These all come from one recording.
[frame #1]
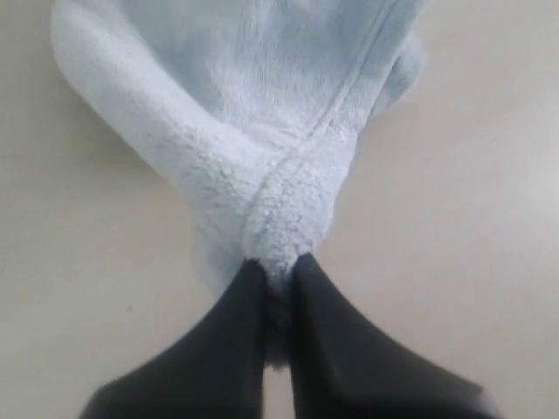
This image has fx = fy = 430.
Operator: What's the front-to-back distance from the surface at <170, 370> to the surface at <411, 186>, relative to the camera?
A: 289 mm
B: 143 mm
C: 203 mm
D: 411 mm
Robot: A
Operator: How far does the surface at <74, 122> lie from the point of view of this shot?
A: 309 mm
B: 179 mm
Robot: A
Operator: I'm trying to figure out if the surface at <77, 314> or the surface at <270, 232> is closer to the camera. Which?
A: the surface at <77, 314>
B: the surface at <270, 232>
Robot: B
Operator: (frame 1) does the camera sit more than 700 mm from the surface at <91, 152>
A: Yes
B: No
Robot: B
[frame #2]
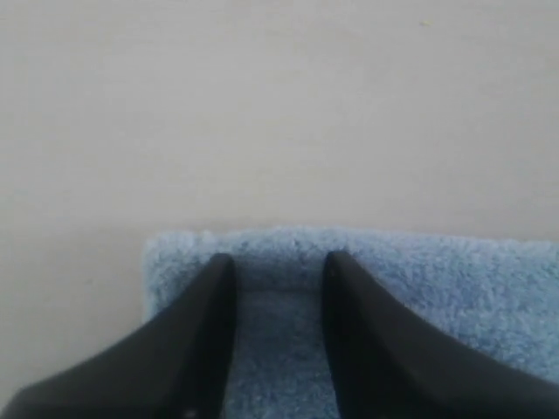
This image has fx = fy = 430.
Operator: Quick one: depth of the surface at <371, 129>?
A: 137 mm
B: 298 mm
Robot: A
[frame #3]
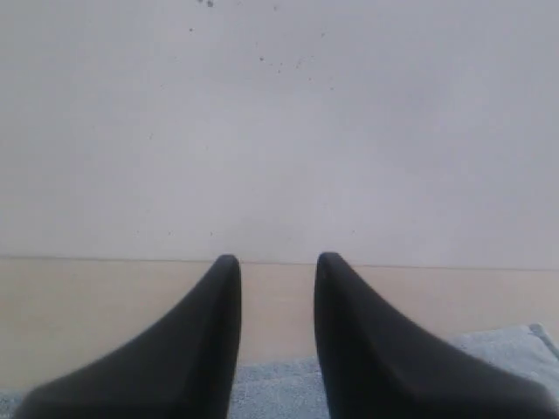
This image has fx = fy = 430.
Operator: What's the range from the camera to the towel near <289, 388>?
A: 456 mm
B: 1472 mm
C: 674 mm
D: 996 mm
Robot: A
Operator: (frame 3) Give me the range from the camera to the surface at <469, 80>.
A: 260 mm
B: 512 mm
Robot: B
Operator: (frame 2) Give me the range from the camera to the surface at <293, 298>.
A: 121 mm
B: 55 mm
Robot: A
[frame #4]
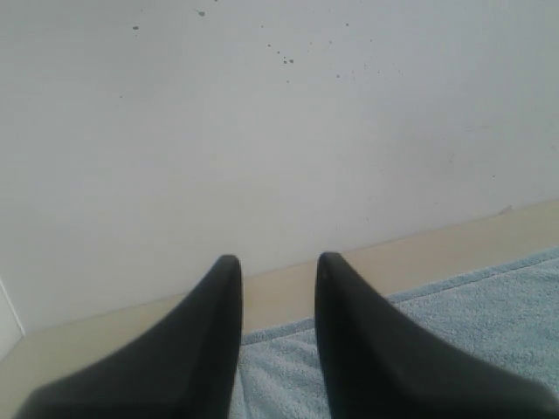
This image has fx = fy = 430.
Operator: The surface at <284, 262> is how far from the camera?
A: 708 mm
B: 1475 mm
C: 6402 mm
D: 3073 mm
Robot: A
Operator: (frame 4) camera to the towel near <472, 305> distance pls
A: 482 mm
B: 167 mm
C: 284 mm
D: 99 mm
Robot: A
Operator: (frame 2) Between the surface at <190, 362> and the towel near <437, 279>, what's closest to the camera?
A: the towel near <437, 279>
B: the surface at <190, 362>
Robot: B
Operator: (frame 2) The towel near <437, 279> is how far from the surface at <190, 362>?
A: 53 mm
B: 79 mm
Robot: B
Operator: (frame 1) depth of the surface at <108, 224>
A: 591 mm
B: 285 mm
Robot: B
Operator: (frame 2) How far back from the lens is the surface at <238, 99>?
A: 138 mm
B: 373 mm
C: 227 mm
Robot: A
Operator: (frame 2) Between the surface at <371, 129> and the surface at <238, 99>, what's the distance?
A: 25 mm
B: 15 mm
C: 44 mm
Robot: C
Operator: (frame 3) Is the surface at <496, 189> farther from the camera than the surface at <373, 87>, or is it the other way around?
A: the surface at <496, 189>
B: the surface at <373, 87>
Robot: A
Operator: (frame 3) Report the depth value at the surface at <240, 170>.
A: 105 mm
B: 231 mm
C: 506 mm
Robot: C
